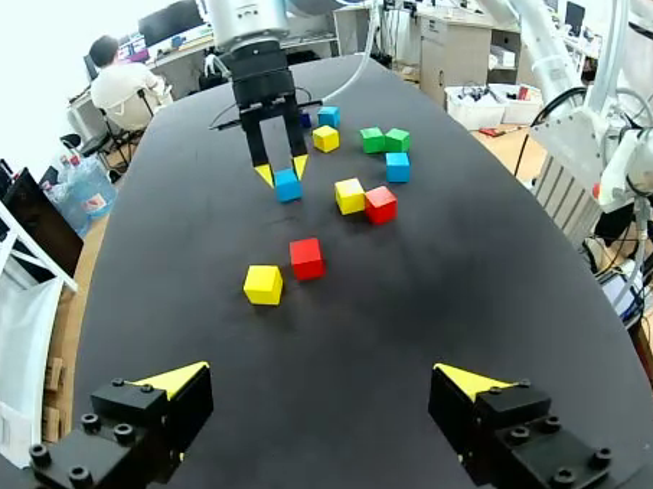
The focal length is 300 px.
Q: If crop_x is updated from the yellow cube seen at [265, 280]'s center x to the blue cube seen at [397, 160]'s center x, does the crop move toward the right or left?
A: right
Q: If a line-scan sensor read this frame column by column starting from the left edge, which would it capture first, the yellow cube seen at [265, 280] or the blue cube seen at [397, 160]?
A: the yellow cube
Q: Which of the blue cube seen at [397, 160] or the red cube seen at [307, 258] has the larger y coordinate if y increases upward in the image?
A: the blue cube
